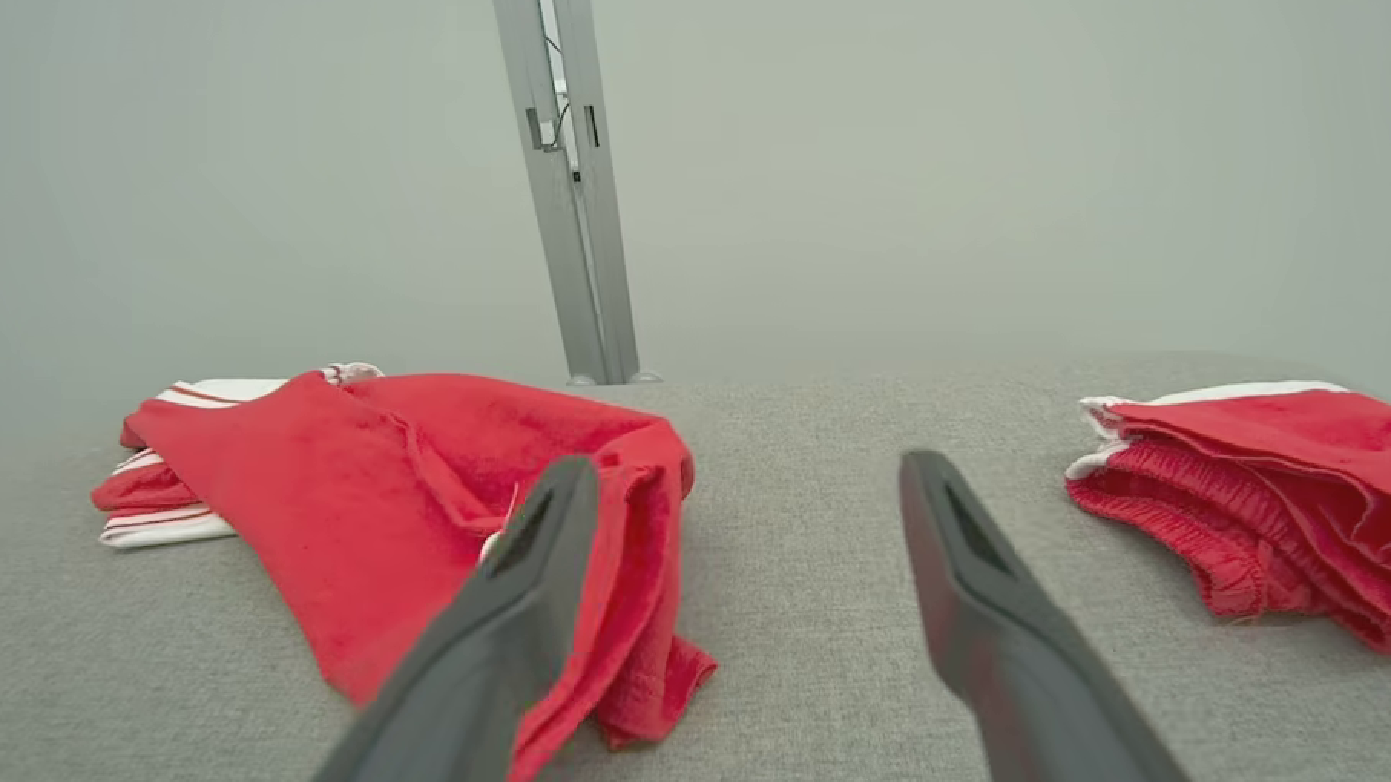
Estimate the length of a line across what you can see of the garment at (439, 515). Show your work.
Real size ≈ 13.6 cm
Edge pixels: (330, 682), (525, 385)
Size in the image = sqrt((525 - 330)^2 + (682 - 385)^2) = 355 px
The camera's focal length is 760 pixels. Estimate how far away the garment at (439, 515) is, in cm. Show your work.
Distance from the camera = focal length * real size / size in the image = 760 * 13.6 / 355 = 29.1 cm
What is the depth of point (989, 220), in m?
0.708
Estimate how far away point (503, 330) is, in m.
0.780
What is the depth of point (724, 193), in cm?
70.6
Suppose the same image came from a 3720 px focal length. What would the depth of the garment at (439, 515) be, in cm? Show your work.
Distance from the camera = focal length * real size / size in the image = 3720 * 13.6 / 355 = 142.5 cm
